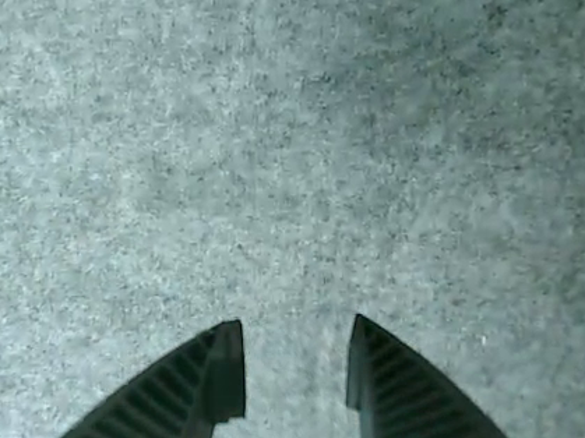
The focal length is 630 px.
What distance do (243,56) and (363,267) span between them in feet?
0.255

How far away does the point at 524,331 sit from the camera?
0.212m

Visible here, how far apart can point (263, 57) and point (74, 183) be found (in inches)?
2.89

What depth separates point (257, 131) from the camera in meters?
0.199

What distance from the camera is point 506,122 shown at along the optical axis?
19.7 centimetres

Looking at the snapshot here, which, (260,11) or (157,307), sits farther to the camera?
(157,307)

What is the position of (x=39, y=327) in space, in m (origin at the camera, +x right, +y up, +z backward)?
(-0.088, -0.038, -0.217)

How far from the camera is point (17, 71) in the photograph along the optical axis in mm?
198

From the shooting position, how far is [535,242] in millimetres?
205

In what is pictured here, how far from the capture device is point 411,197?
20.2 cm

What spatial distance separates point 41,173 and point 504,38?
151 millimetres

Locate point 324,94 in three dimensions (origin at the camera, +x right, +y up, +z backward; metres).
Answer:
(0.010, 0.039, -0.196)

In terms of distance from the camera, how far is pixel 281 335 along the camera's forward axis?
0.215 metres

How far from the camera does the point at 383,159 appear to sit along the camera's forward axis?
0.655 ft

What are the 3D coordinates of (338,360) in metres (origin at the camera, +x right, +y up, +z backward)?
(0.016, -0.049, -0.216)

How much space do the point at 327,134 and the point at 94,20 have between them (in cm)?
8.0

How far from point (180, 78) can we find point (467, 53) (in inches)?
3.46

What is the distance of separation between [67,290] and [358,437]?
113 millimetres

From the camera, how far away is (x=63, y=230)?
0.209 m
